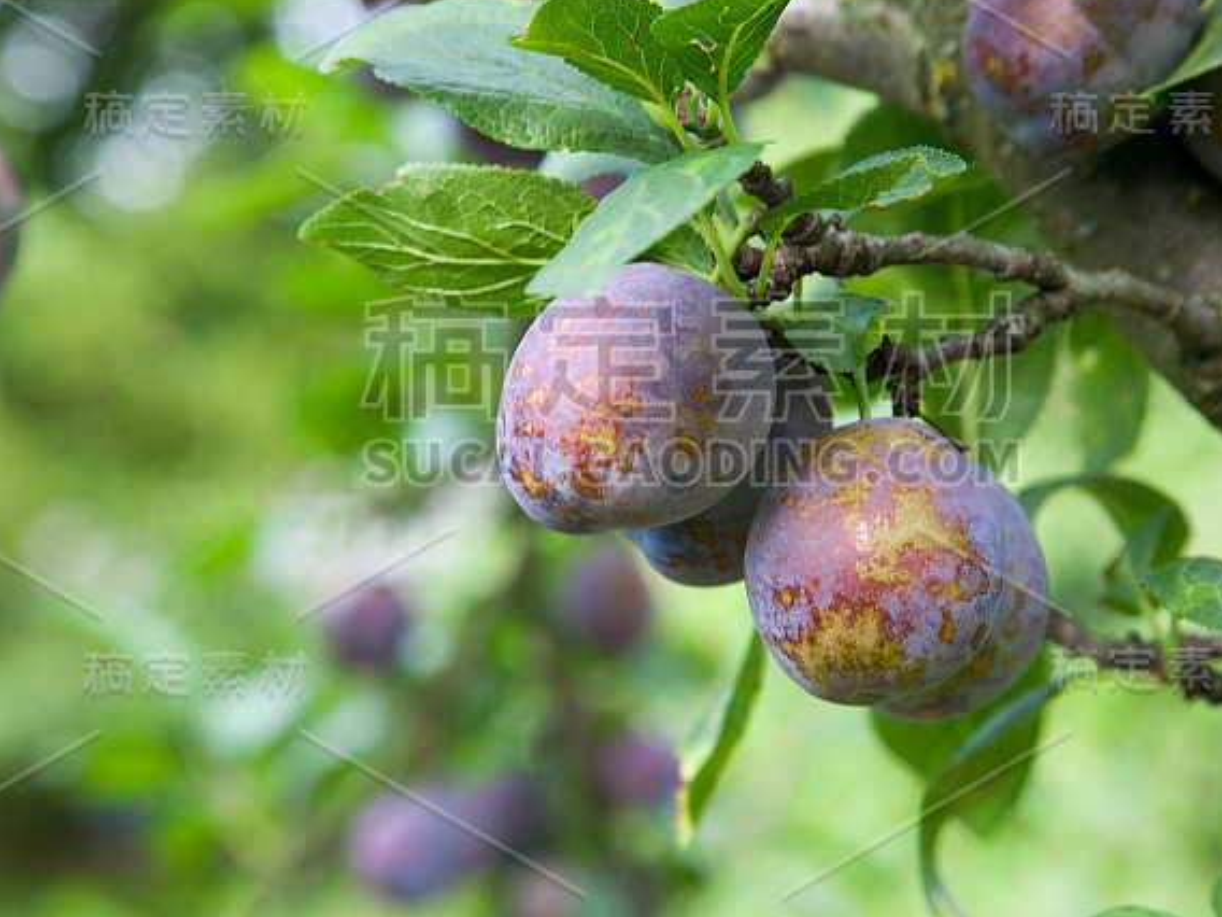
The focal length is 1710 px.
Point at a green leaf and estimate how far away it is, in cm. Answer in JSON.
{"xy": [502, 76], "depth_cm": 26.8}
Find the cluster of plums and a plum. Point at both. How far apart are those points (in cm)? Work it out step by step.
Cluster of plums: pixel (773, 496), depth ≈ 27.0 cm
Plum: pixel (878, 562), depth ≈ 25.5 cm
Difference across the image ≈ 1.7 cm
Depth difference = 27.0 - 25.5 = 1.5 cm
Total distance = √(difference across the image² + depth difference²) = √(1.7² + 1.5²) = 2.3 cm
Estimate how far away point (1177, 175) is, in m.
0.36
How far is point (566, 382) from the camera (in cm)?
24.9
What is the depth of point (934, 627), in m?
0.26
